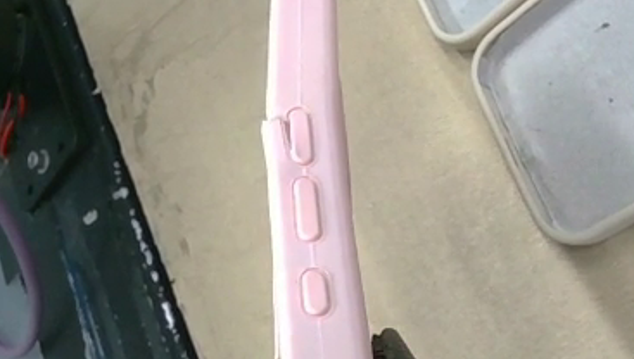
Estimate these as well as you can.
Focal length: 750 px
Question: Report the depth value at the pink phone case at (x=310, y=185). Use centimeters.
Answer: 11.0

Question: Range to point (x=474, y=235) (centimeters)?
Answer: 24.9

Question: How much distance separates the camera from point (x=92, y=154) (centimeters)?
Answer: 41.5

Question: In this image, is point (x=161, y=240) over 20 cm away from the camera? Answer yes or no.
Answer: Yes

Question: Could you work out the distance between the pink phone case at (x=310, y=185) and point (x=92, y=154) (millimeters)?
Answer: 328

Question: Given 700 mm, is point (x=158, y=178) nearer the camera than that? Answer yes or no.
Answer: Yes

